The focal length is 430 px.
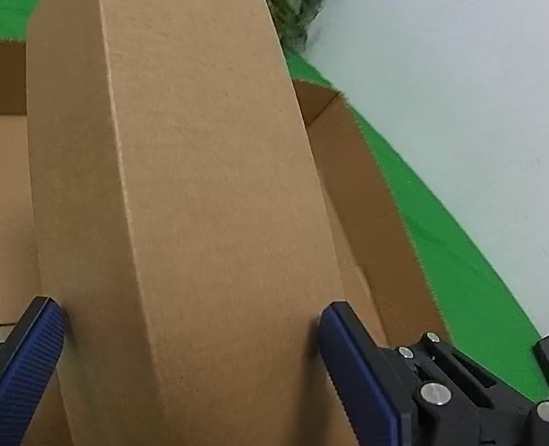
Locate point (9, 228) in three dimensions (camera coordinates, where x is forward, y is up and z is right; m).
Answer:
(0.246, -0.007, -0.173)

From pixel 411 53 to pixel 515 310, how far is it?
0.566 m

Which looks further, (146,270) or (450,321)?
(450,321)

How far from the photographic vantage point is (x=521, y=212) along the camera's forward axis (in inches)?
27.82

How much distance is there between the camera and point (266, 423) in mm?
98

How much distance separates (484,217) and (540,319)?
22.7cm

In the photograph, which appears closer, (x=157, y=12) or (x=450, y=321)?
(x=157, y=12)

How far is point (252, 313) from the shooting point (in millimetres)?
105

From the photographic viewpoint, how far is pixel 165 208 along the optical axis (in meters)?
0.097

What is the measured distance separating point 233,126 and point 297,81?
0.313 metres

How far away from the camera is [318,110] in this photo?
0.452m

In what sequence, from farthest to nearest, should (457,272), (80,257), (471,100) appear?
(471,100) > (457,272) > (80,257)

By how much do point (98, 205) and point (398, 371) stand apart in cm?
7.8

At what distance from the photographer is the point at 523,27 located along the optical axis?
655mm

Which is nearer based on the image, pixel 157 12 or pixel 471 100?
pixel 157 12

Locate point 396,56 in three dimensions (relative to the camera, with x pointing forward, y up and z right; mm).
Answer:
(895, 365, 288)

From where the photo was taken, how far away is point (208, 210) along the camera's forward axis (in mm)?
105

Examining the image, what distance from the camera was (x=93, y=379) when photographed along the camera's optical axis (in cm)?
10.1

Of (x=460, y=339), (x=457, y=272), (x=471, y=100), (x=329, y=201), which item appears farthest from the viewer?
(x=471, y=100)

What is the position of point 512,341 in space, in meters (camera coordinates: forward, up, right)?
(0.595, -0.191, 0.386)

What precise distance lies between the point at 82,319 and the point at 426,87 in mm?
891

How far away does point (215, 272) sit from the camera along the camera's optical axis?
0.332 ft

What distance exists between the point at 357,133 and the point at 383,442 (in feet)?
1.237
